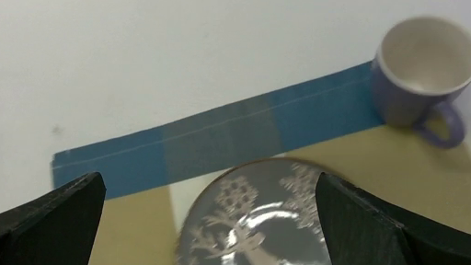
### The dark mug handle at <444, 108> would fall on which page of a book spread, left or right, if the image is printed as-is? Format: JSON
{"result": "right"}

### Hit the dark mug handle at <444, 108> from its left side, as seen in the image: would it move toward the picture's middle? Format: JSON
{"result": "no"}

